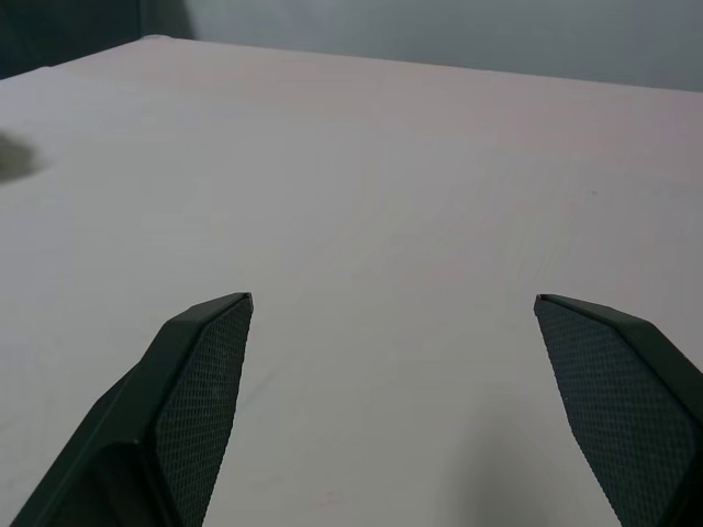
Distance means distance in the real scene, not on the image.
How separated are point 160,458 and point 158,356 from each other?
16 millimetres

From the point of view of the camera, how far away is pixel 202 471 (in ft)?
0.234

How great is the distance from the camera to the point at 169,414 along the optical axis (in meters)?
0.060

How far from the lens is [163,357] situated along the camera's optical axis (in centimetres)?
6.7

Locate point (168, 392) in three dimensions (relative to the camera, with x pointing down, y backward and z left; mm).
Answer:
(18, -61, 25)

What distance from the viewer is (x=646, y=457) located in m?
0.066

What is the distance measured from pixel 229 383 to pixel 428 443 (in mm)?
85

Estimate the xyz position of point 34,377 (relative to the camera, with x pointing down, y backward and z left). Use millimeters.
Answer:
(48, -183, 131)

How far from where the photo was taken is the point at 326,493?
136 mm

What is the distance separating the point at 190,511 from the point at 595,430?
0.072 meters

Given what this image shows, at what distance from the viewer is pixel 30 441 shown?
16.0 cm

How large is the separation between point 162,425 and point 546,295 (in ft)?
0.275

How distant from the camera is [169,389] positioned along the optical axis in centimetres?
6.2

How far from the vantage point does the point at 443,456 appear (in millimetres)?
139

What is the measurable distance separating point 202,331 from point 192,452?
0.76 inches

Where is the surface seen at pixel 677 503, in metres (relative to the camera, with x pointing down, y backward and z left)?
(0.034, -0.061, -0.047)

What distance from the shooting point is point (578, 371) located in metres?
0.085
